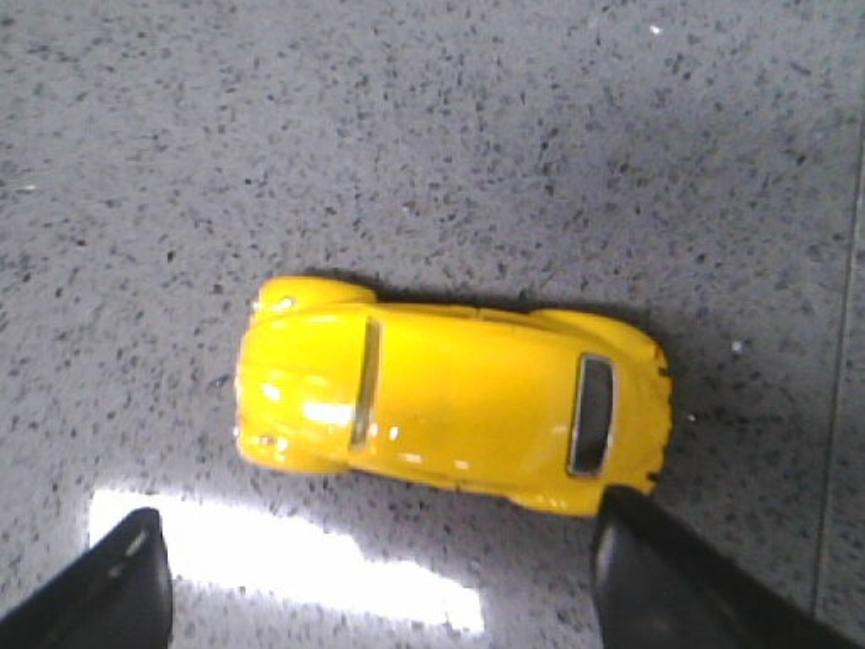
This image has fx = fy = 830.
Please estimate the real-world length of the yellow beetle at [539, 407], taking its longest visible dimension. 4.0 inches
